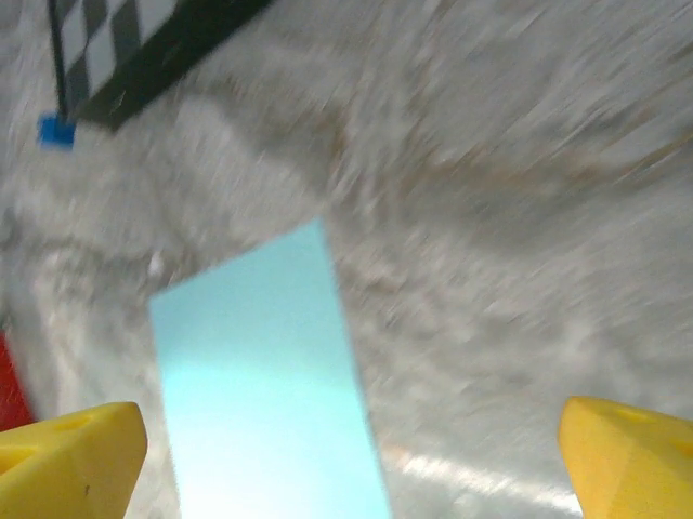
Of the point at (290, 438) and the point at (603, 378), the one nearer the lens is the point at (603, 378).
Measured in 3D, the distance from the point at (626, 489) to the point at (648, 143) is 12 centimetres.
The depth of the paper seen at (265, 390) is 26 centimetres.
The nearer to the camera, of the point at (648, 143) and the point at (128, 281), is the point at (648, 143).
The real-world distance between the paper seen at (265, 390) and the point at (603, 378) is approximately 19 centimetres.
Between the point at (128, 281) and the point at (38, 406), the distance is 29 centimetres.
Looking through the camera, the point at (626, 489) is about 7 centimetres away.
